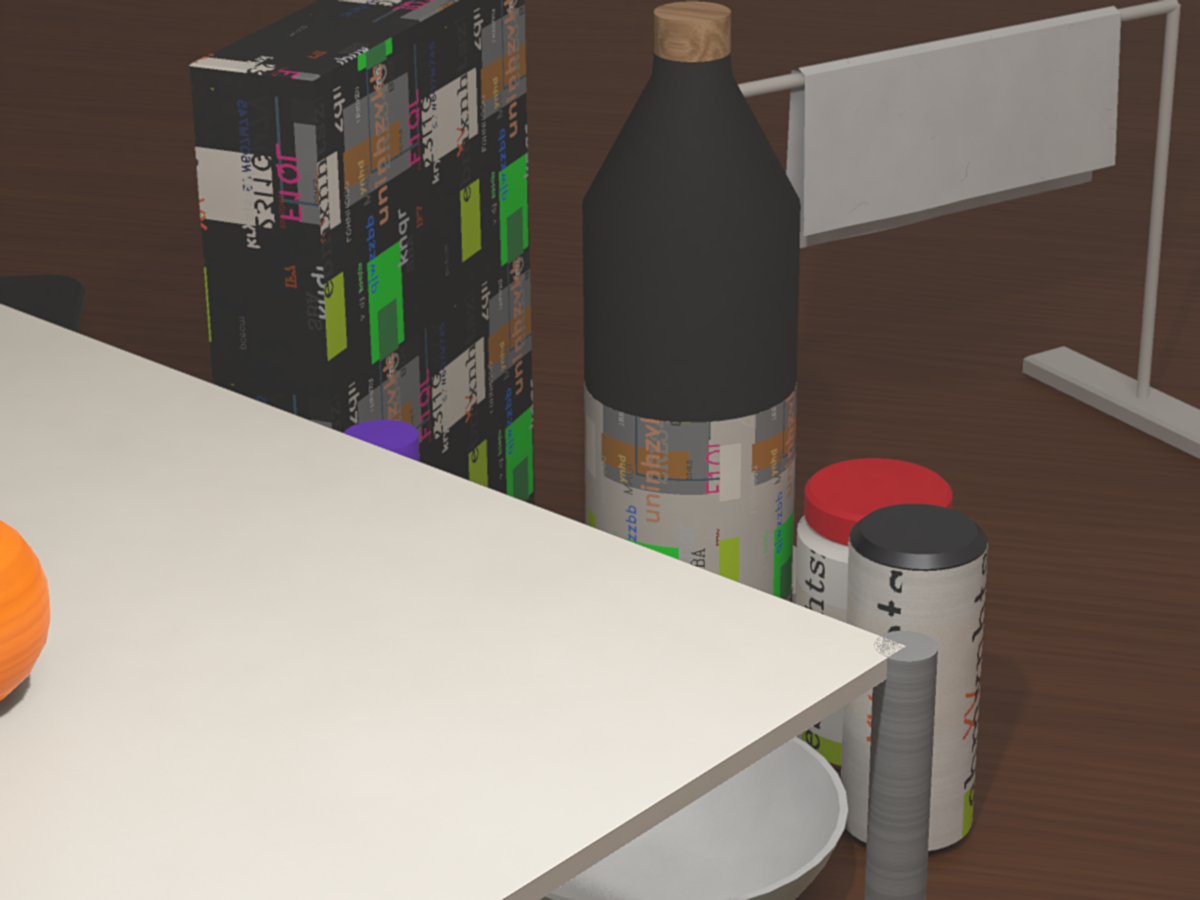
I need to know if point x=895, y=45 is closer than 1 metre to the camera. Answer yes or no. no
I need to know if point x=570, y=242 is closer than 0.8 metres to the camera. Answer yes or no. no
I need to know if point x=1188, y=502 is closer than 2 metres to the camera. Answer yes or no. yes
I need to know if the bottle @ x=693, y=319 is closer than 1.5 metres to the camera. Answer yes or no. yes
